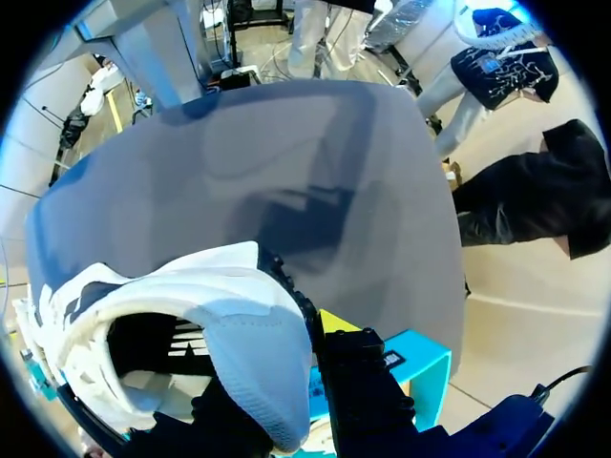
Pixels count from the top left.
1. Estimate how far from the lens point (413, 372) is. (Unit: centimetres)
25 centimetres
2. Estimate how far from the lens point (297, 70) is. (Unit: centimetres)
102 centimetres
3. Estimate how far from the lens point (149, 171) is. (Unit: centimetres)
32 centimetres
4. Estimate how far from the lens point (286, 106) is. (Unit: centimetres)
38 centimetres
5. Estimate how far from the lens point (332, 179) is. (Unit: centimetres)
39 centimetres
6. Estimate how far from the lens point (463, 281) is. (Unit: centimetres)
44 centimetres
